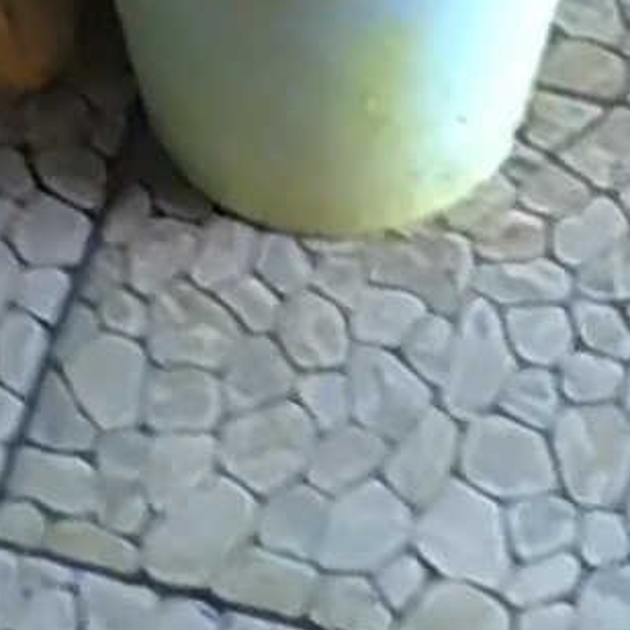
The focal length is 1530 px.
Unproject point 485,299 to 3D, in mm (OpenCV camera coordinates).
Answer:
(108, -10, 970)

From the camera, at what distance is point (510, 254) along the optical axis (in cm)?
98.2

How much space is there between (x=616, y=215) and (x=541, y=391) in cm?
13.5

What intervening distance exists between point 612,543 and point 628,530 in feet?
0.042

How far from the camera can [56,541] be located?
2.959 ft

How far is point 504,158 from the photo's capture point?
39.75 inches

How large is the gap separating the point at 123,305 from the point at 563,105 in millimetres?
328

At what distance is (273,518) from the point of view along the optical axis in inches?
35.98

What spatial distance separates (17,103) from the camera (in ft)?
3.320

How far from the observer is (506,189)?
39.44 inches

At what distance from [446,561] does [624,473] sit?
123mm

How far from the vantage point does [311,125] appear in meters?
0.871

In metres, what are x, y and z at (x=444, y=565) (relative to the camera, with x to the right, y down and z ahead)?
(0.075, 0.144, 0.900)

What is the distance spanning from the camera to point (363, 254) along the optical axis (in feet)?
3.208

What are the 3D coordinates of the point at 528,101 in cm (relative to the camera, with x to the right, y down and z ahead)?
(14.5, -14.5, 102.6)

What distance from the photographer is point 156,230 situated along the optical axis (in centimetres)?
100.1

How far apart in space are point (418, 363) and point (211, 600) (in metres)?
0.191

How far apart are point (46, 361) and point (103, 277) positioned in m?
0.066
